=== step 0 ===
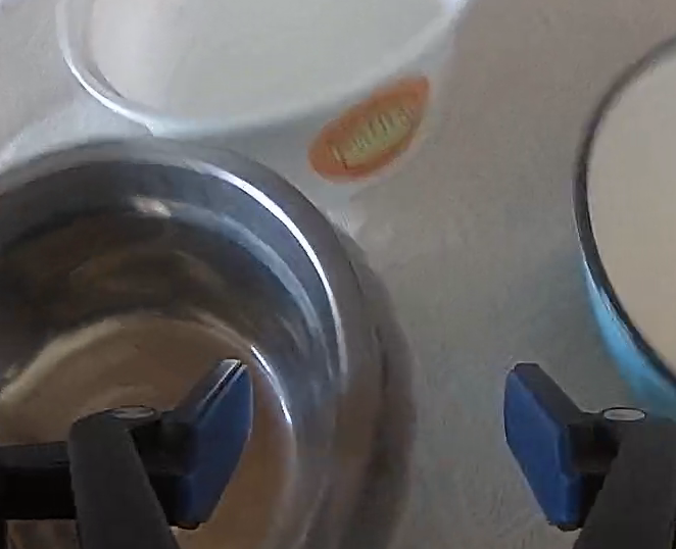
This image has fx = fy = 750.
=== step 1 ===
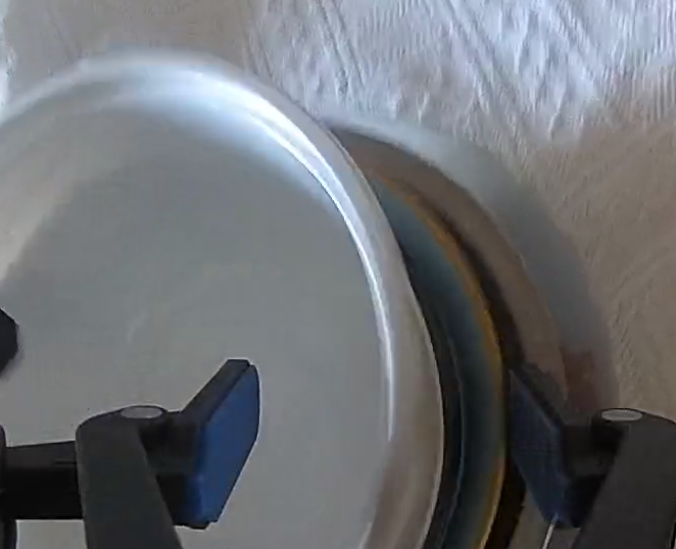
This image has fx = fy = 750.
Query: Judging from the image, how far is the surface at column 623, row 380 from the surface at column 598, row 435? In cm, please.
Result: roughly 13.4 centimeters
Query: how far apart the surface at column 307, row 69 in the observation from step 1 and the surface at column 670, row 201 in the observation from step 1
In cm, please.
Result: 14.8 centimeters
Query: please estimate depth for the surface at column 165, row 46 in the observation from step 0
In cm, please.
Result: 28.1 centimeters or so.
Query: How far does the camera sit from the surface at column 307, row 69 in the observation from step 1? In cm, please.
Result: Somewhere near 29.3 centimeters.
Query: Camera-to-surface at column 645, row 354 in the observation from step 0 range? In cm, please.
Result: Roughly 15.0 centimeters.
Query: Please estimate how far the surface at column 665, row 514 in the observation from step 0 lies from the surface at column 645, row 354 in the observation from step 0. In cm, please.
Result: About 8.6 centimeters, straight-line.
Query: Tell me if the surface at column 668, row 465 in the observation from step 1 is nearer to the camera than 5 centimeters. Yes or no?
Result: no
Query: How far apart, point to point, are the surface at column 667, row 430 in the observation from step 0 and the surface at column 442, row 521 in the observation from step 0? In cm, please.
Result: Around 13.0 centimeters.
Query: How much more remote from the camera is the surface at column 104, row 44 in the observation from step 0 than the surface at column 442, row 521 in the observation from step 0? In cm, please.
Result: Around 4.4 centimeters deeper.
